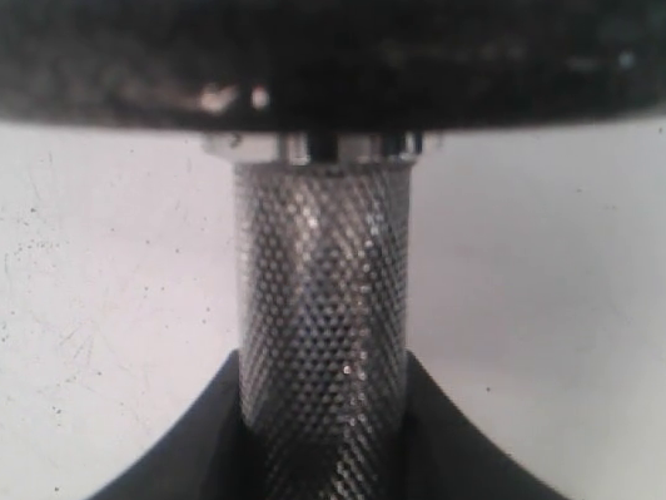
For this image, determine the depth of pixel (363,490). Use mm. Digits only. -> 92
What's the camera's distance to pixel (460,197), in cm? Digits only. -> 15.3
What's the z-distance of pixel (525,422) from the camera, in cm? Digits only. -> 15.2
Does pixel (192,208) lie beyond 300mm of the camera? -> No.
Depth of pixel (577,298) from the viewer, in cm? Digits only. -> 14.8
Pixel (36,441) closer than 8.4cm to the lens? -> No.
